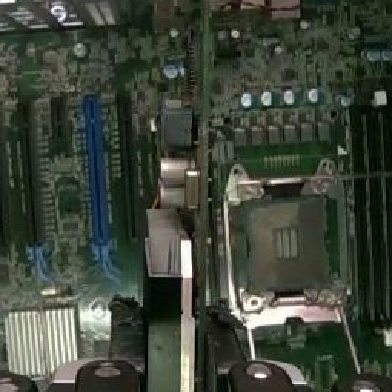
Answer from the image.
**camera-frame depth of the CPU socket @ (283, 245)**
approx. 39.1 cm

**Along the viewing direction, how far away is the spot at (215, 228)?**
approx. 38.6 cm

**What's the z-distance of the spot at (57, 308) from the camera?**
approx. 38.4 cm

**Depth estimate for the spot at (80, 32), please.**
approx. 36.3 cm

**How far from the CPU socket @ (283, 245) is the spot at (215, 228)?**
approx. 4.4 cm

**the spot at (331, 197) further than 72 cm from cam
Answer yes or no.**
no

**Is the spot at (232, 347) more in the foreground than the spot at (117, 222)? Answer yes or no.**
yes

